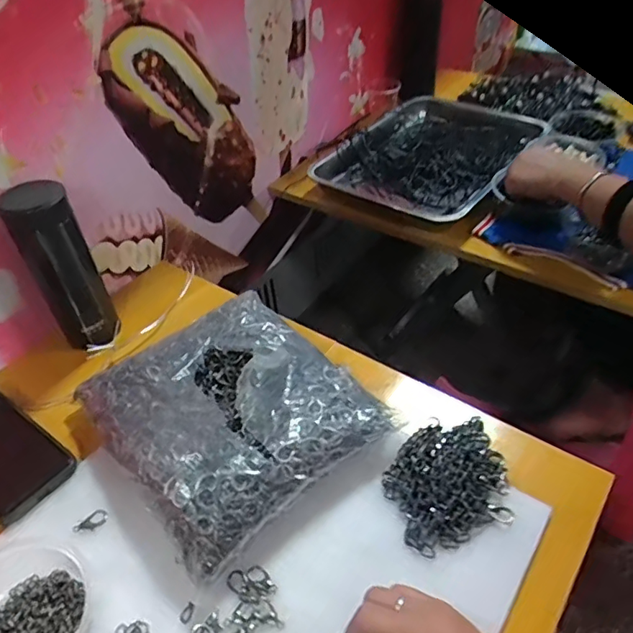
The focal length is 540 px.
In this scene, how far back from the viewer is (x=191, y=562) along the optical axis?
0.42 metres

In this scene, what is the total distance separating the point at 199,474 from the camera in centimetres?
44.7

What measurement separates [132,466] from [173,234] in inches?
15.54

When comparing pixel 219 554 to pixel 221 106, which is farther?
pixel 221 106

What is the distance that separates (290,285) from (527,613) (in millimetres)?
796

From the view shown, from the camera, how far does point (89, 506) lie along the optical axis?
1.607 ft

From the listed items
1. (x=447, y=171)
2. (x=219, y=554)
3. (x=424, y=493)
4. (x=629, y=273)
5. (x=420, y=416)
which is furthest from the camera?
(x=447, y=171)

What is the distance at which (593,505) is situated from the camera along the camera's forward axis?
482mm

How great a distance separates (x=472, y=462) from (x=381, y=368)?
6.15 inches

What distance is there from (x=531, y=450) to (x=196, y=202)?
552mm

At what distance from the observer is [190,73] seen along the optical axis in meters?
0.71

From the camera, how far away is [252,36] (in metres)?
0.77

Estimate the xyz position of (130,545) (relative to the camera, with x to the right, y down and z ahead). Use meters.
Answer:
(-0.160, 0.197, 0.466)

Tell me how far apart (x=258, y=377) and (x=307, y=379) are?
0.05 metres

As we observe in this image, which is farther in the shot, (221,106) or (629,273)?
(221,106)

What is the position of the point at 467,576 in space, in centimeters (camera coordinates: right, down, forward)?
(12.2, 21.0, 43.8)

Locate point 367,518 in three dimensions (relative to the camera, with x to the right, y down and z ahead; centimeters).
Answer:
(4.5, 17.6, 47.1)

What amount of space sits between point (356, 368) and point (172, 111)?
1.344 ft

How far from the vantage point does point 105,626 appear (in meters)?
0.42

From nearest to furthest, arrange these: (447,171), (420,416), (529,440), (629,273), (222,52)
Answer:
(529,440) < (420,416) < (629,273) < (222,52) < (447,171)

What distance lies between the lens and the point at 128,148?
676 mm

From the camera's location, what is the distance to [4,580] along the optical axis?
1.430ft

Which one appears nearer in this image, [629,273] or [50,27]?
[50,27]
